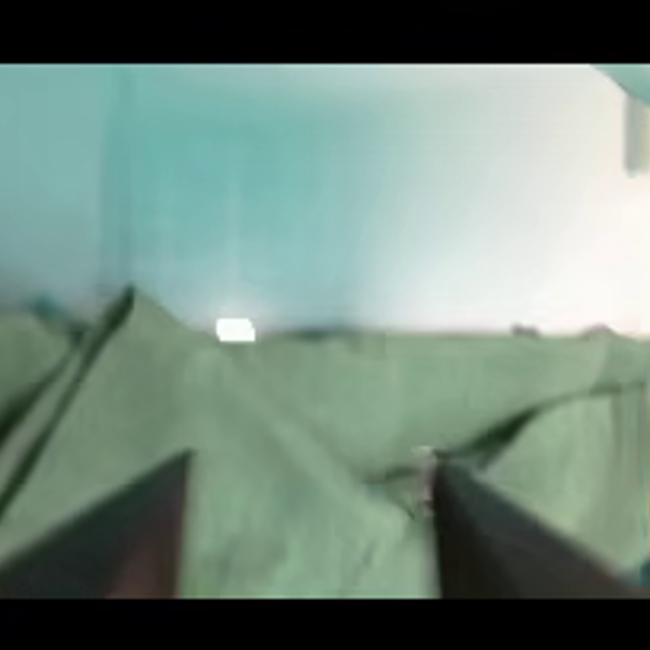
distance from point (14,326) to point (199,144)?
(1) 5.1 cm
(2) 53.7 cm
(3) 11.2 cm
(4) 24.6 cm
Answer: (3) 11.2 cm
need distance point (46,336) to point (307,380)
(1) 13.5 cm
(2) 7.0 cm
Answer: (1) 13.5 cm
Figure out whether point (307,380) or point (100,339) is nearer the camera.
(1) point (100,339)
(2) point (307,380)
Answer: (1) point (100,339)
What's the length of the vector from point (100,339) to point (30,371)?
(1) 1.5 cm
(2) 3.0 cm
(3) 6.2 cm
(4) 12.7 cm
Answer: (2) 3.0 cm
Depth to point (46,336), please.
(1) 50.1 cm
(2) 7.9 cm
(3) 27.1 cm
(4) 14.7 cm
Answer: (3) 27.1 cm
Point (14,326): more than 40 cm from the lens or not?
(1) No
(2) Yes
Answer: (1) No
